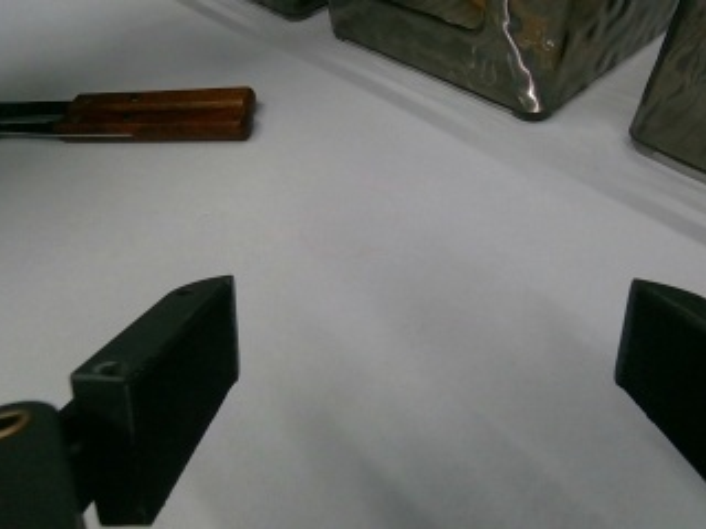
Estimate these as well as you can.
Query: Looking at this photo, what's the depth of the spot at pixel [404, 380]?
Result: 0.140 m.
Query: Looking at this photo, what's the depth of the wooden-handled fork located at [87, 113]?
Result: 0.244 m.
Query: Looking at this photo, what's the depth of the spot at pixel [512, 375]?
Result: 0.136 m.
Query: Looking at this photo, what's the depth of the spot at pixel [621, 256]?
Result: 0.158 m.
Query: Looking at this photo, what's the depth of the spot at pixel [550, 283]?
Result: 0.155 m.
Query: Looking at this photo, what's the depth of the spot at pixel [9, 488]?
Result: 0.048 m.
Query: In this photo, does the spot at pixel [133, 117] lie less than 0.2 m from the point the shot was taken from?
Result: No.
